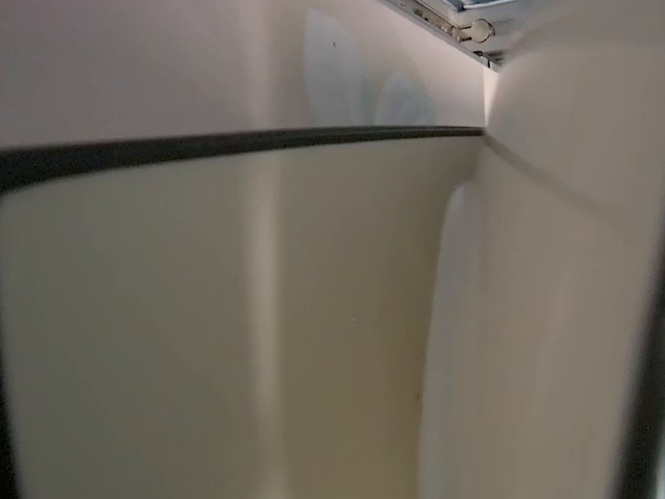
Which of pixel column 421, row 86 and pixel column 107, row 115 is at the front, depth-wise? Going with pixel column 107, row 115.
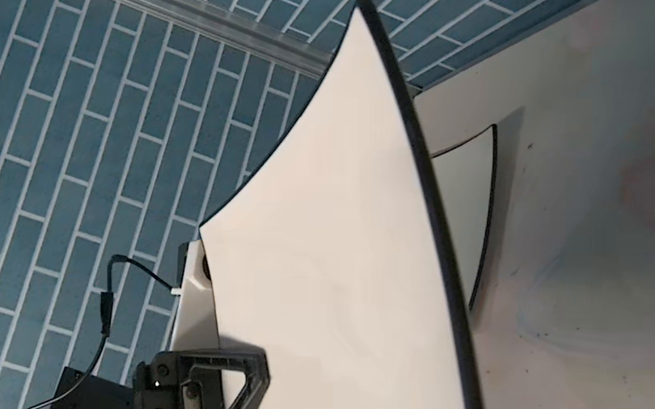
Which of pixel column 0, row 141 and pixel column 498, row 316 is at the front, depth-wise? Going with pixel column 498, row 316.
